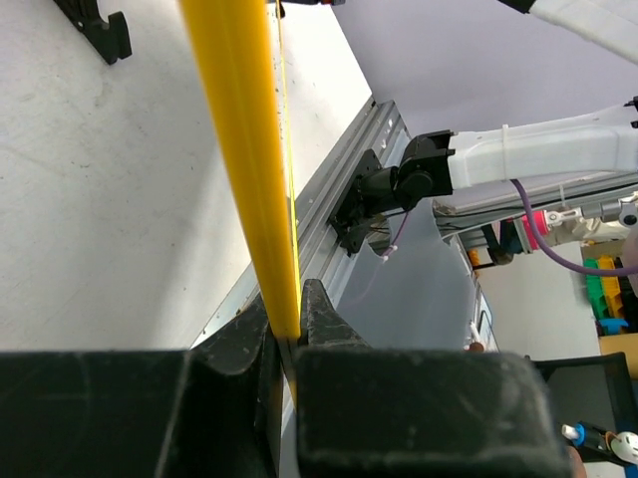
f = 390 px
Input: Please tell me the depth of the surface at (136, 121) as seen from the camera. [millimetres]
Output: The depth is 317mm.
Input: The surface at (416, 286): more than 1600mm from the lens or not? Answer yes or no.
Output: no
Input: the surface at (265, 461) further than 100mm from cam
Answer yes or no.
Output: no
